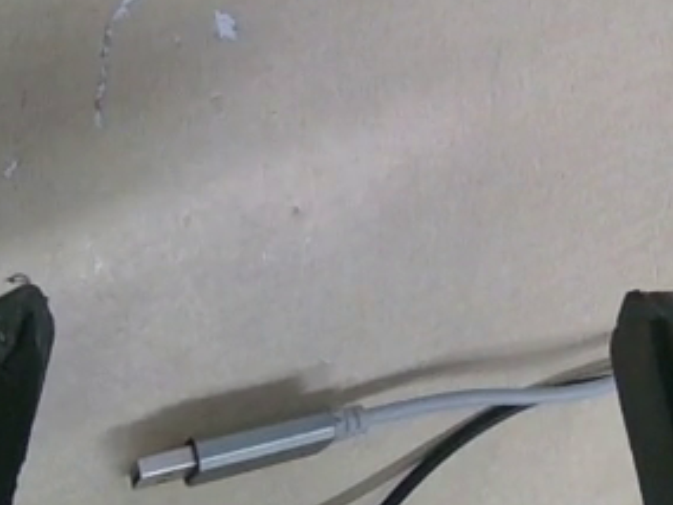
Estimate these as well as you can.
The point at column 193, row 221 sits 23 cm from the camera.
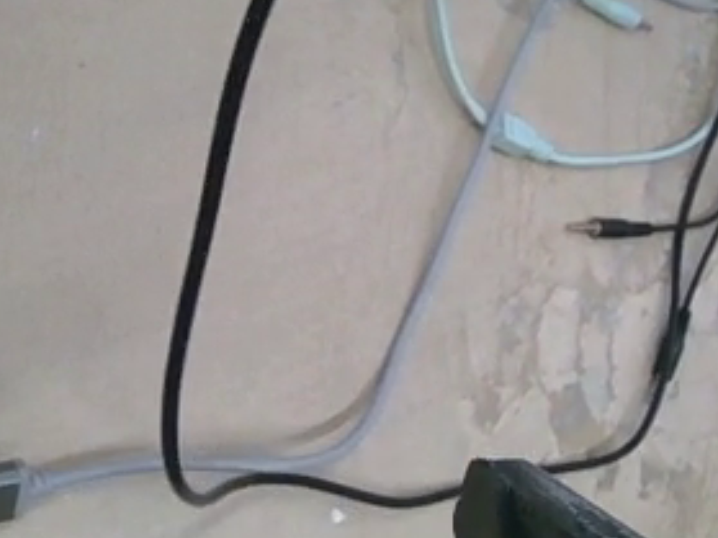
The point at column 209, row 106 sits 35 cm from the camera.
